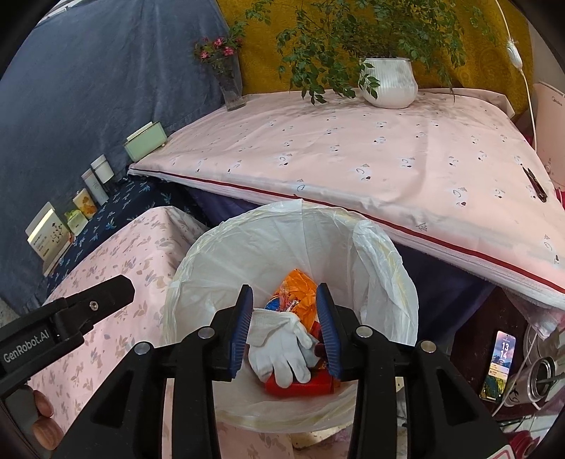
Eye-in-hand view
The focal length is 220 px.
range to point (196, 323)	235 mm
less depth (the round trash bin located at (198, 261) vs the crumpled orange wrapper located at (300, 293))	the round trash bin
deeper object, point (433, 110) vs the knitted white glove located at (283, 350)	point (433, 110)
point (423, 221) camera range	179 mm
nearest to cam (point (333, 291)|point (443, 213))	point (443, 213)
